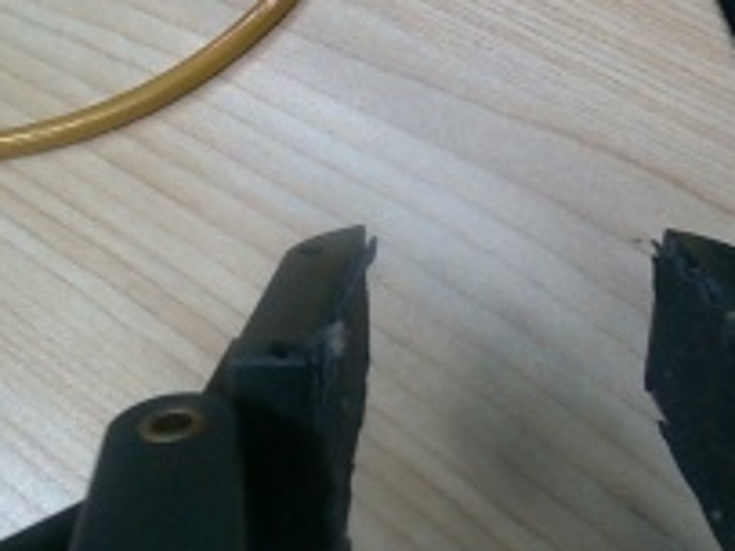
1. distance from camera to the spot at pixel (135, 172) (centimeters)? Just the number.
15.8
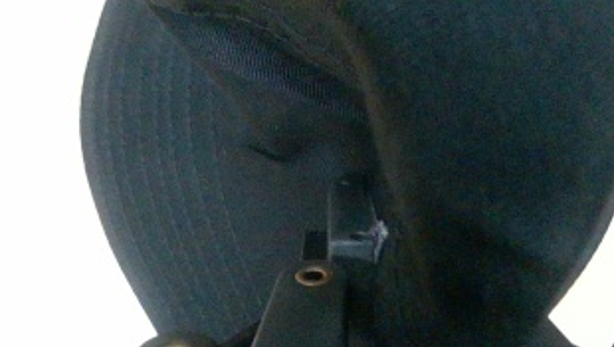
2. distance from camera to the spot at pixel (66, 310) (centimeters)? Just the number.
18.0
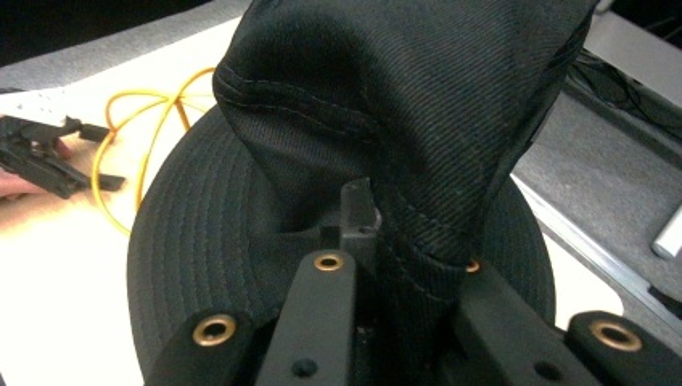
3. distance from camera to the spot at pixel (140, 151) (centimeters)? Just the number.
51.4
